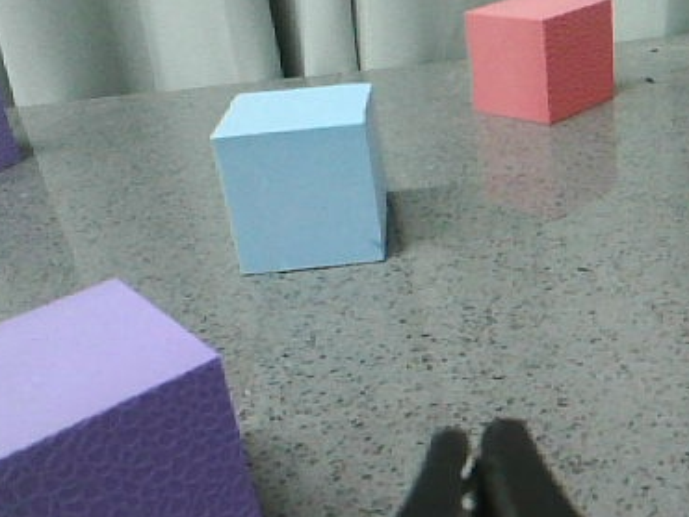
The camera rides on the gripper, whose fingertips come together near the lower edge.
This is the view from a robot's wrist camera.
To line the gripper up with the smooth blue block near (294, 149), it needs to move 7.4 cm left.
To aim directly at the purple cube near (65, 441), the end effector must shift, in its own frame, down.
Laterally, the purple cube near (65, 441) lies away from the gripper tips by 8.5 cm left.
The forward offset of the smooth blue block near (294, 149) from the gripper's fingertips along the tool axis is 25.0 cm.
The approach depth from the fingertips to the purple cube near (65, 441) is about 6.1 cm.
